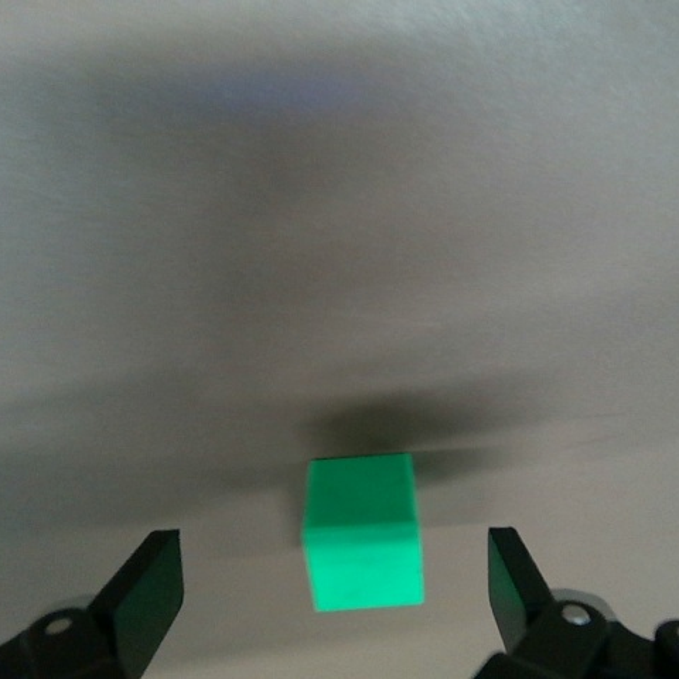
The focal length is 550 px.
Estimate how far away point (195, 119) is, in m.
0.143
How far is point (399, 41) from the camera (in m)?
0.137
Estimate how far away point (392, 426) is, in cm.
18.9
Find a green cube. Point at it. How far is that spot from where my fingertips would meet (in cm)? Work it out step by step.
Where the fingertips would meet: at (335, 541), depth ≈ 16.4 cm
Green cube: at (360, 531), depth ≈ 16.7 cm
Ahead = object depth - fingertip depth = 16.7 - 16.4 = 0.3 cm
Right of the fingertips ≈ 0.7 cm
Down from the fingertips ≈ -0.2 cm
Straight-line distance = √(ahead² + right² + down²) = √(0.3² + 0.7² + (-0.2)²) = 0.8 cm
